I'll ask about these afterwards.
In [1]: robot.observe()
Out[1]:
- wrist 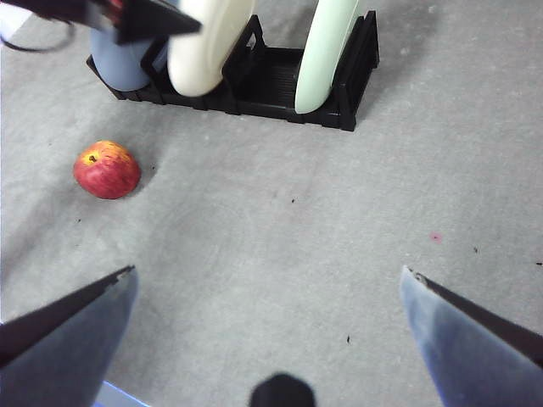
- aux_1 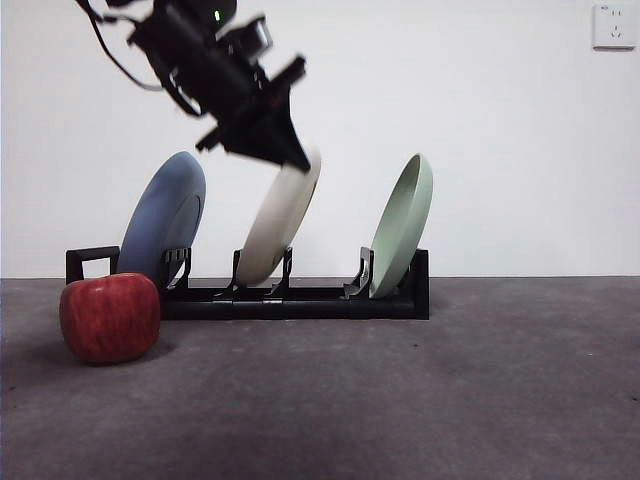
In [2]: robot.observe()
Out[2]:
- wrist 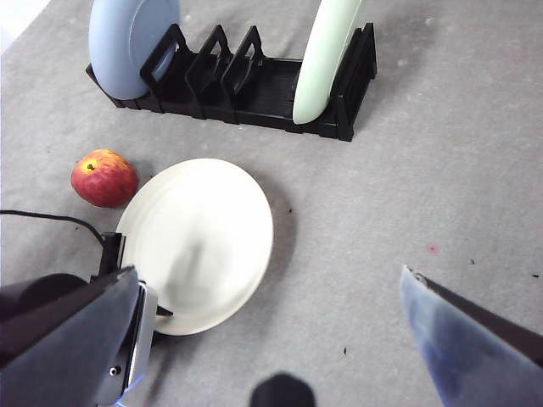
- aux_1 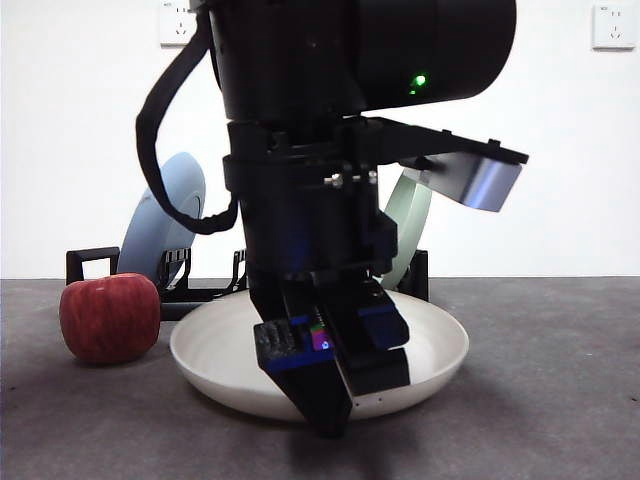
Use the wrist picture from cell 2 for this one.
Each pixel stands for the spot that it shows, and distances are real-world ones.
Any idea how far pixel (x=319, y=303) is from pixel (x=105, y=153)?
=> 328 mm
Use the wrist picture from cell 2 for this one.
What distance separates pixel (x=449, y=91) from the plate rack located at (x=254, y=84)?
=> 260 mm
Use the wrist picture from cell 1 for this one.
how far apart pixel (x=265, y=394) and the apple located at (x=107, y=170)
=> 394 mm
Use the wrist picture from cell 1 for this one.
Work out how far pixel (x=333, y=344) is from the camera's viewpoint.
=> 364 mm
